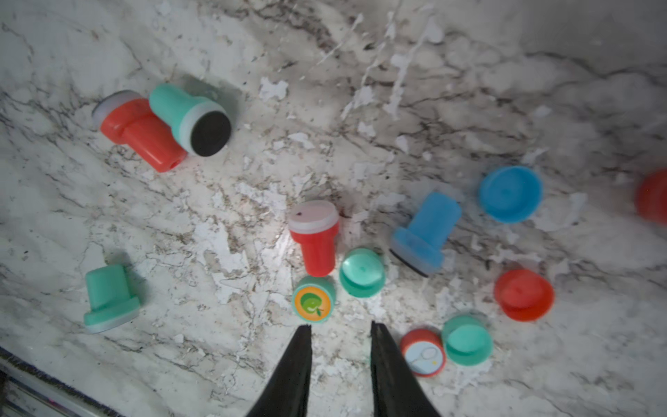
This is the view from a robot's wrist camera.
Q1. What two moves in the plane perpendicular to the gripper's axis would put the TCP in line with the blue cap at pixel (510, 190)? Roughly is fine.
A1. Right by 0.09 meters and up by 0.04 meters

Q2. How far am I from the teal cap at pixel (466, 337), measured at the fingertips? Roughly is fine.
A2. 0.09 meters

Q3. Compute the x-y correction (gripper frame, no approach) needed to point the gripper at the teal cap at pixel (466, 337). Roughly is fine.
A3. Right by 0.08 meters and down by 0.04 meters

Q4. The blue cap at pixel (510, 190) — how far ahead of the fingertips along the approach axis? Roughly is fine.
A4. 0.05 meters

